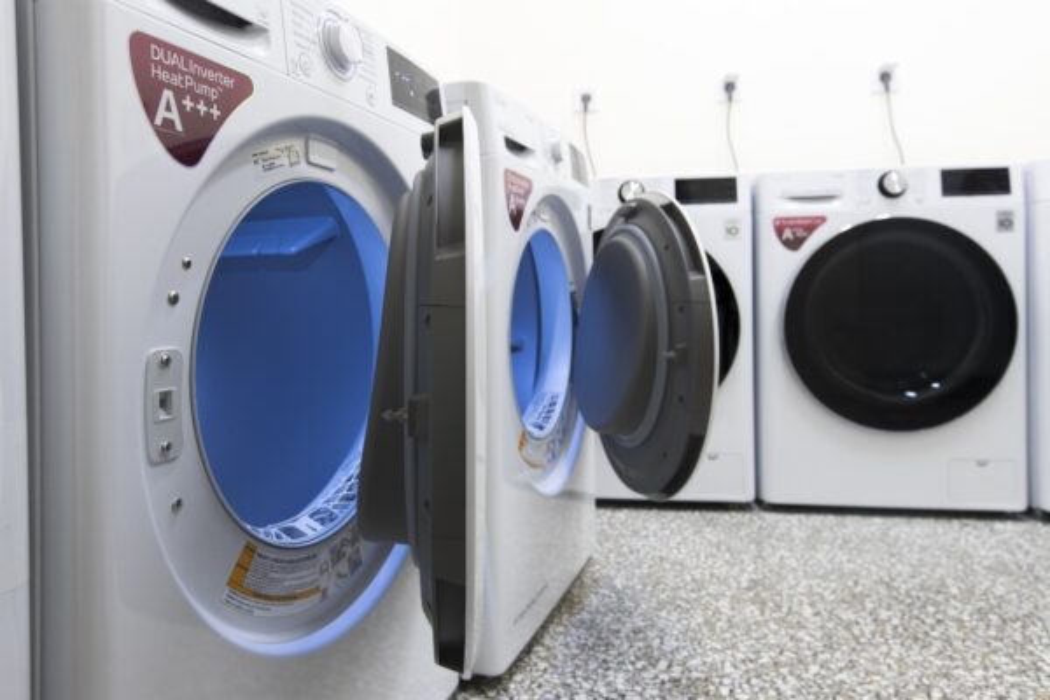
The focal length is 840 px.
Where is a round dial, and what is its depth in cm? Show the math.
Position in the image: (340, 46)
Endpoints: (329, 16), (350, 77)
Apparent size = sqrt((350 - 329)^2 + (77 - 16)^2) = 65 px
Real size ≈ 6.5 cm
Distance from the camera = focal length * real size / apparent size = 840 * 6.5 / 65 = 84.0 cm
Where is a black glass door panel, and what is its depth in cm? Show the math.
Position in the image: (900, 324)
Endpoints: (784, 324), (1015, 322)
Apparent size = sqrt((1015 - 784)^2 + (324 - 322)^2) = 231 px
Real size ≈ 51.2 cm
Distance from the camera = focal length * real size / apparent size = 840 * 51.2 / 231 = 186.2 cm
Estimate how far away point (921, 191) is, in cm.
188.2
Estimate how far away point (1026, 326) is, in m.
1.886
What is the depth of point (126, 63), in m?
0.637
